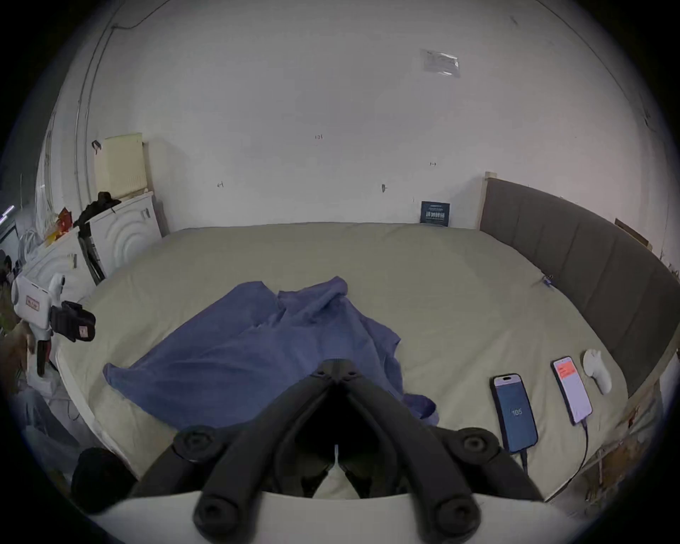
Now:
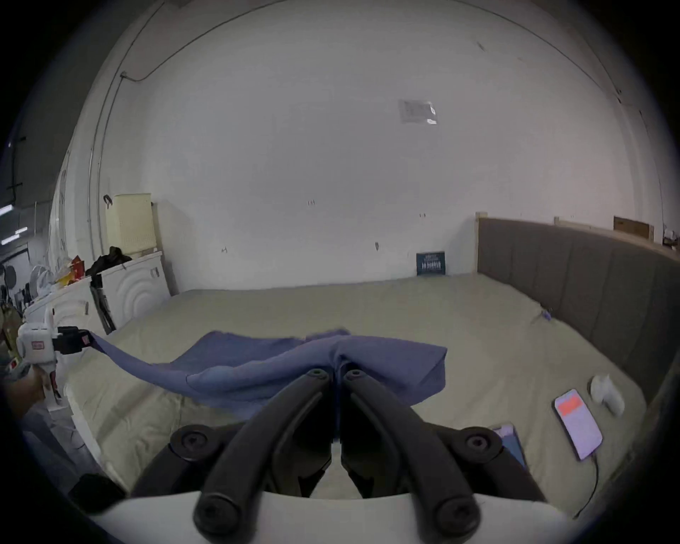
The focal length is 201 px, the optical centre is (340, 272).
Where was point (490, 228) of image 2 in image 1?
[498, 190]
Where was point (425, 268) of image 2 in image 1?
[429, 217]
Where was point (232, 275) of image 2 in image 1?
[226, 212]
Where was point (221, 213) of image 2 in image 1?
[218, 147]
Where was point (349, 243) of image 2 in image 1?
[354, 182]
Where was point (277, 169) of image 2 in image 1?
[283, 102]
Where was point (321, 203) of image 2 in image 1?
[328, 139]
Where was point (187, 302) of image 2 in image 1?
[179, 243]
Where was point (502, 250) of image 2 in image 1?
[509, 213]
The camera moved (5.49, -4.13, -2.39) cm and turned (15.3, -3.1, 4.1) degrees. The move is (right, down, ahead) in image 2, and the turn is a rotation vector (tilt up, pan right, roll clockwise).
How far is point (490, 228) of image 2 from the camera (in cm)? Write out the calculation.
Same point in image 1: (498, 190)
Lens distortion: too large to triangulate
Depth ≈ 80.0 cm
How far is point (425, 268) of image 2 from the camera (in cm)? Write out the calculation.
Same point in image 1: (429, 217)
Lens distortion: too large to triangulate
Depth ≈ 109.7 cm
